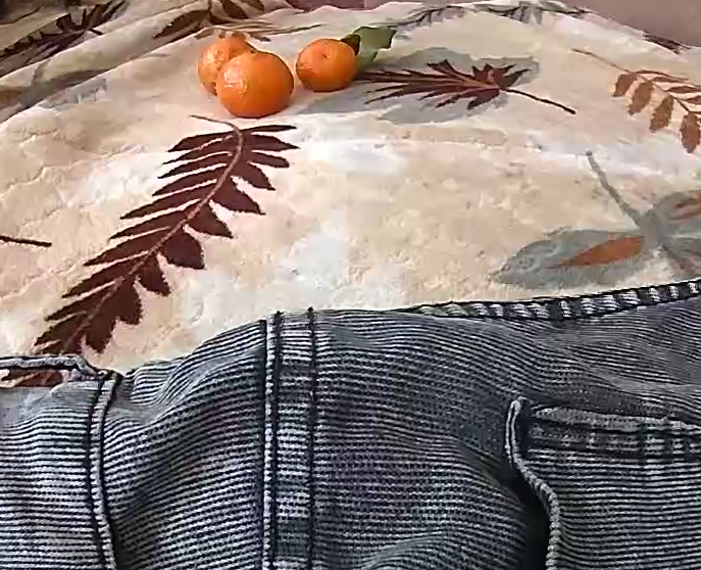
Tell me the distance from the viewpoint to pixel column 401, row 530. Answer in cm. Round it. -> ~10 centimetres
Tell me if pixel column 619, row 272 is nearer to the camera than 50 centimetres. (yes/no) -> Yes
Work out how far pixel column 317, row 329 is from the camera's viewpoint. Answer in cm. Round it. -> ~13 centimetres
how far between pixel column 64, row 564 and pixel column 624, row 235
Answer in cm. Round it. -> ~22 centimetres
